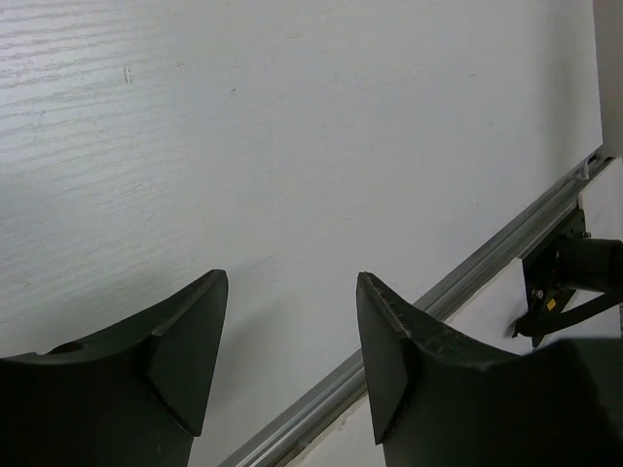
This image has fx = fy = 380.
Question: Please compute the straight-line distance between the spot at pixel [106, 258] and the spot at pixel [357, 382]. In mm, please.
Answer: ~188 mm

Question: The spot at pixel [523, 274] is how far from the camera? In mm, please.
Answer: ~410 mm

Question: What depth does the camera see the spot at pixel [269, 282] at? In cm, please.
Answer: ~22.1 cm

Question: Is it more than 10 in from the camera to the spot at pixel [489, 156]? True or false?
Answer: True

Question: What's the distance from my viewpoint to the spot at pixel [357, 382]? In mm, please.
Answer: ~272 mm

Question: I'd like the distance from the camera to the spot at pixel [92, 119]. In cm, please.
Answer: ~16.2 cm

